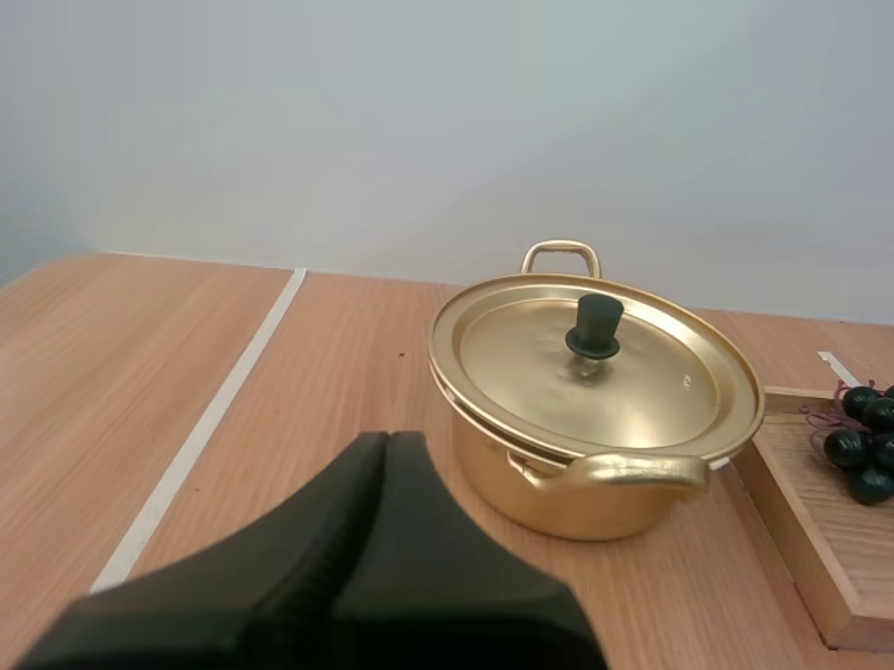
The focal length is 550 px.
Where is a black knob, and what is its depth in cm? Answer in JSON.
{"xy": [594, 324], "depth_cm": 26.8}
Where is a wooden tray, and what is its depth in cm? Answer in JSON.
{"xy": [817, 550], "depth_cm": 24.7}
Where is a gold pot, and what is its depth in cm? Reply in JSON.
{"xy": [594, 482], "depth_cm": 19.5}
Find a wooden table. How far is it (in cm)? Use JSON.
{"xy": [127, 351], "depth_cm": 37.1}
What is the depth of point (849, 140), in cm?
41.2
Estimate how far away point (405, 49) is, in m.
0.394
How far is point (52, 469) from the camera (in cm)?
27.9
